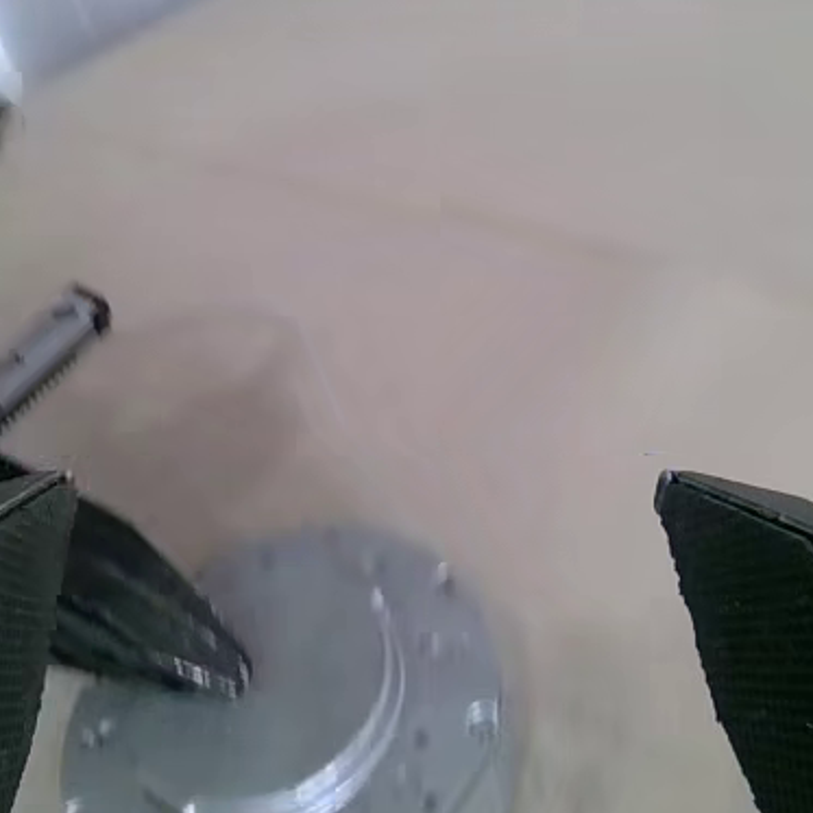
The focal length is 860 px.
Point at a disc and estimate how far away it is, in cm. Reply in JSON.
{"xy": [304, 772], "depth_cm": 16.1}
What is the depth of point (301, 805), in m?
0.16
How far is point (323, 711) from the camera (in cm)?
16.8
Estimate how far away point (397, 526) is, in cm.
22.6
